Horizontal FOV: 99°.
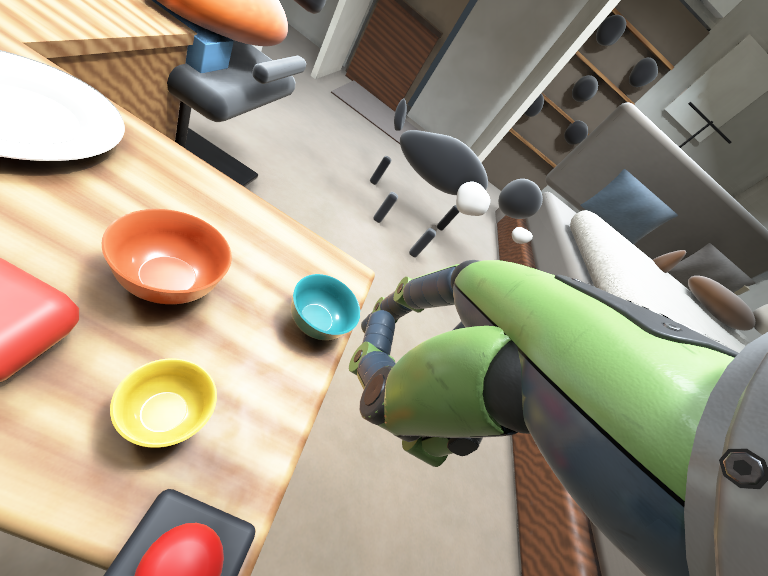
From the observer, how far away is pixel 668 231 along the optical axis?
2814mm

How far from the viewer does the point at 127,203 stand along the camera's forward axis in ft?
1.18

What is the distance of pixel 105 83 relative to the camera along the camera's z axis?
0.77m

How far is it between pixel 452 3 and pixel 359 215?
2512mm

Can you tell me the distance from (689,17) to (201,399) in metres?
4.36

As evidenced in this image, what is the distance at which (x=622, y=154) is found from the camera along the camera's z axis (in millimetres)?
2541

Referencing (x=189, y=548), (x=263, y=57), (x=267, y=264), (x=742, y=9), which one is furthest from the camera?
(x=742, y=9)

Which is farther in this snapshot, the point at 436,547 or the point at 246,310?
the point at 436,547

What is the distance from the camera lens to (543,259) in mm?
2248

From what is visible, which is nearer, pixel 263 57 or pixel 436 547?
pixel 436 547

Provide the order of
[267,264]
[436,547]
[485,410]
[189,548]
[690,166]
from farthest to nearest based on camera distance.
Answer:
1. [690,166]
2. [436,547]
3. [267,264]
4. [189,548]
5. [485,410]

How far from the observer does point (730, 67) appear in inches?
114.48

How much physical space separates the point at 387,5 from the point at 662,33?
2.42m

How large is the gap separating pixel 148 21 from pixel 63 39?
27.6cm

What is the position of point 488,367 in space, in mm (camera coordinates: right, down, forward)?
(25, 19, 79)

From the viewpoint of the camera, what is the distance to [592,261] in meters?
1.91

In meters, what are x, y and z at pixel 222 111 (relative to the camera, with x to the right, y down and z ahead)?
(-0.481, -0.526, 0.979)

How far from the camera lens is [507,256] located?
261.5cm

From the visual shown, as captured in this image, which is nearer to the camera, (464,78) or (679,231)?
(679,231)

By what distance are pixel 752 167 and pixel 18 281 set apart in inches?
206.27

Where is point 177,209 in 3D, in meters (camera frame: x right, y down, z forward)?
(-0.244, -0.093, 0.389)

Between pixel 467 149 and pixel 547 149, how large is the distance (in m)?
2.26

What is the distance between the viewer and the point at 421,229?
7.691 ft
